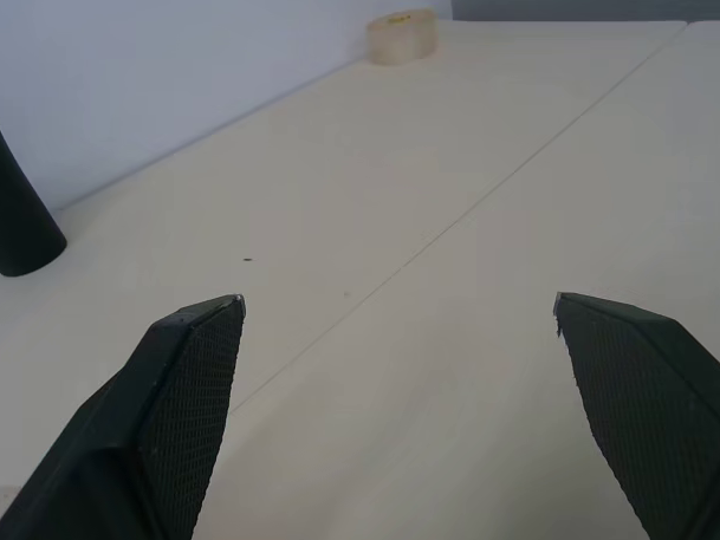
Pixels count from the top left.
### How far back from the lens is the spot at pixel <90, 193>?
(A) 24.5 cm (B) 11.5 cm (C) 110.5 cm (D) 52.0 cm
D

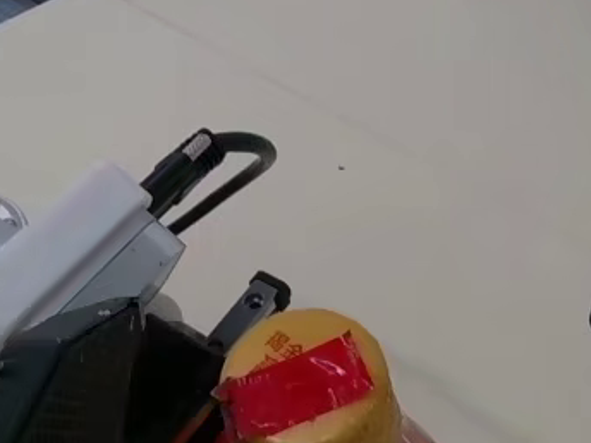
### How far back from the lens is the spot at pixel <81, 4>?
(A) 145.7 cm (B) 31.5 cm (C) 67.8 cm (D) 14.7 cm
C

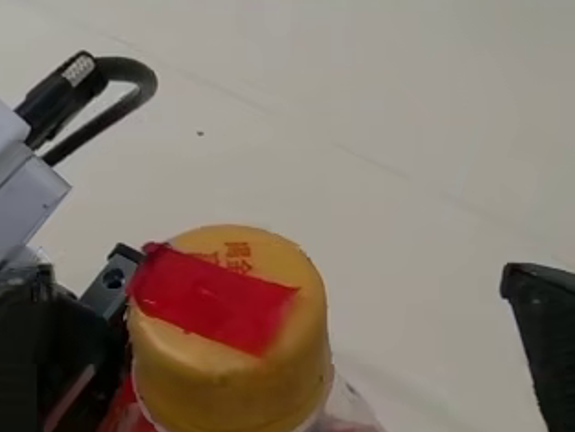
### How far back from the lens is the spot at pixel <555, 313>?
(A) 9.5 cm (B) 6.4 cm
A

